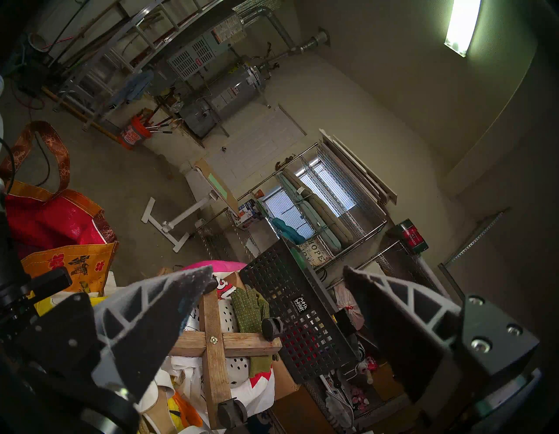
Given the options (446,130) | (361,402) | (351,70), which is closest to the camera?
(361,402)

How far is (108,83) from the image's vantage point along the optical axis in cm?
183.5

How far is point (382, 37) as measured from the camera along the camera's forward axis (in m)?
2.114

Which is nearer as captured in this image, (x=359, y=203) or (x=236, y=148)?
(x=359, y=203)

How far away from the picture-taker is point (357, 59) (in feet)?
8.877

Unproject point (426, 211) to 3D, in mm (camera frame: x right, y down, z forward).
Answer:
(1724, 12, 2297)

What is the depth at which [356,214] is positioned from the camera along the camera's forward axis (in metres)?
2.426

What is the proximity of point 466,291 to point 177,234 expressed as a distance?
317.0cm

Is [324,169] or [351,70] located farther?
[351,70]

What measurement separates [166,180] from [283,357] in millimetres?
2872

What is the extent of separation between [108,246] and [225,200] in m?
1.716

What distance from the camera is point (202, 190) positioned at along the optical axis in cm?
338.4

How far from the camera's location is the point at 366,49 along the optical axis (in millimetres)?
2445

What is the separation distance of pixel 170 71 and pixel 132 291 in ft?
10.408

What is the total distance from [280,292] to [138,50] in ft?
8.855

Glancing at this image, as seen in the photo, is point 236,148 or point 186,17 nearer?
point 186,17

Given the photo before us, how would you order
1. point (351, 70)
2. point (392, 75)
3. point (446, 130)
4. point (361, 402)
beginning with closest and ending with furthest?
point (361, 402) → point (446, 130) → point (392, 75) → point (351, 70)

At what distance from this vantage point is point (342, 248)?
6.953ft

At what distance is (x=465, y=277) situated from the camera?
6.232ft

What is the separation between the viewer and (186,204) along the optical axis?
2982mm

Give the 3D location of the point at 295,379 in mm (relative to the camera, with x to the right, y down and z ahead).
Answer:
(61, 564, 642)

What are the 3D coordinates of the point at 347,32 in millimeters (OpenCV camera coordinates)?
(947, -2406, 2508)

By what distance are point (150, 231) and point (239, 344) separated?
6.240ft
